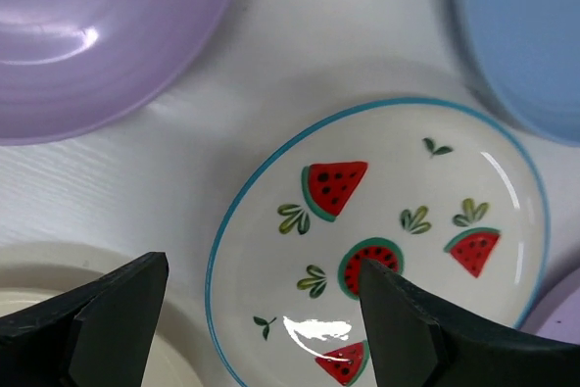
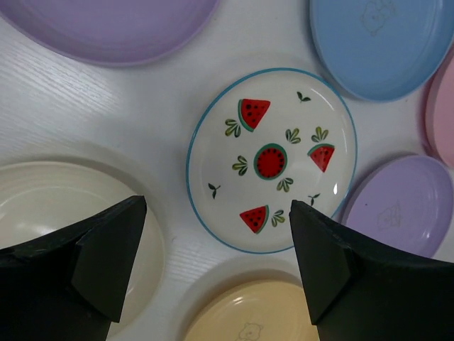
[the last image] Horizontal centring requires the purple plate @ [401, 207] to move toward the left.
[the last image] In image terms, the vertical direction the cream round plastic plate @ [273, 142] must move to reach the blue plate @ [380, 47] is up.
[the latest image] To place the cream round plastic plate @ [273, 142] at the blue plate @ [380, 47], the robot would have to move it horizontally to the right in the image.
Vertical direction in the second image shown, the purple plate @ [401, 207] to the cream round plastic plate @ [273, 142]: up.
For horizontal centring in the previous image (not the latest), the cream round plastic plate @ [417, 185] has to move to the left.
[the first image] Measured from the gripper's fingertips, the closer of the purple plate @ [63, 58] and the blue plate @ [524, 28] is the purple plate.
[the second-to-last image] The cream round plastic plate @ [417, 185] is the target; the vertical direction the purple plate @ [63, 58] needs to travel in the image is down.
